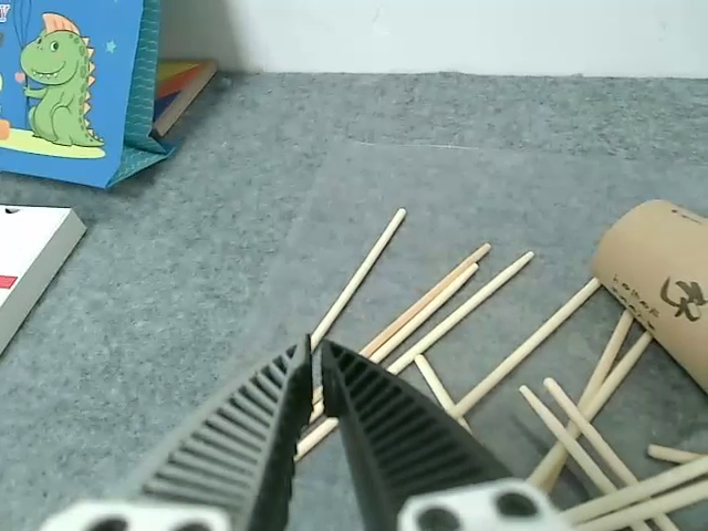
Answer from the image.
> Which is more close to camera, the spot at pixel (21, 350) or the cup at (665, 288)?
cup at (665, 288)
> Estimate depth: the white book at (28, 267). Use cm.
32.8
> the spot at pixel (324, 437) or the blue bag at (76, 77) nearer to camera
spot at pixel (324, 437)
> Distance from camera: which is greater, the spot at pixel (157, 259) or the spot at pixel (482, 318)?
spot at pixel (157, 259)
